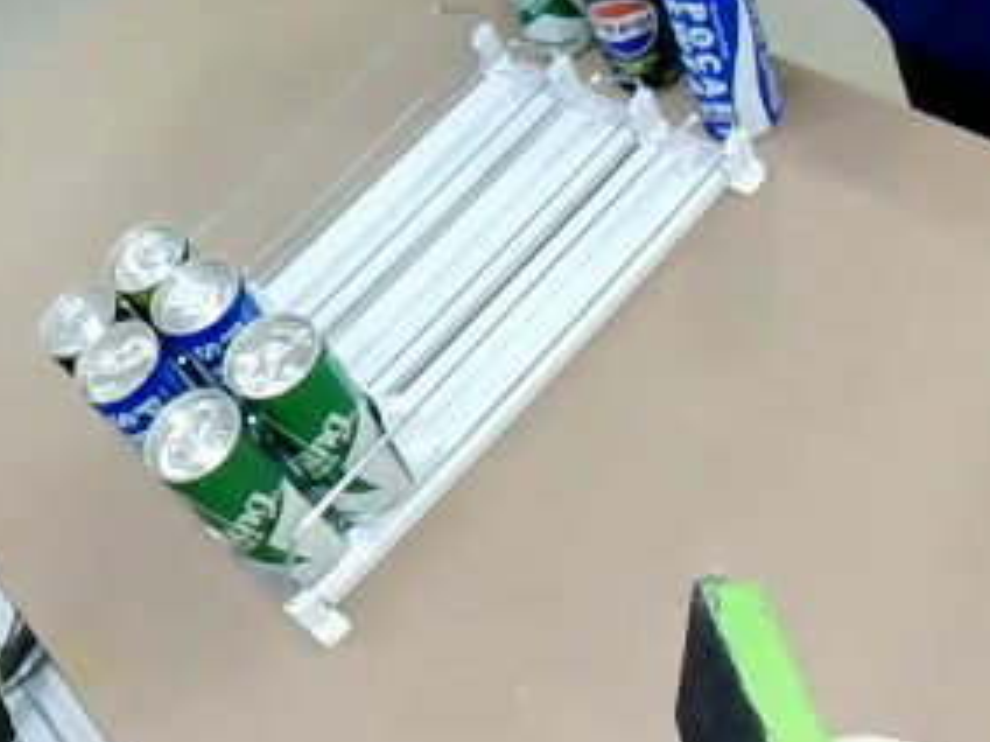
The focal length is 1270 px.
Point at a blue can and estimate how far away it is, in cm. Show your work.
Pixel: (131, 376)
Edges: (98, 410), (163, 346)
Apparent span = √((163 − 98)² + (410 − 346)²) = 91 px
Actual span ≈ 4.8 cm
Distance = focal length × actual span / apparent span = 1270 × 4.8 / 91 = 67.0 cm
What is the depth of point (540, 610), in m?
0.626
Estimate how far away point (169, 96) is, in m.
1.057
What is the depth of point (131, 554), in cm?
75.4
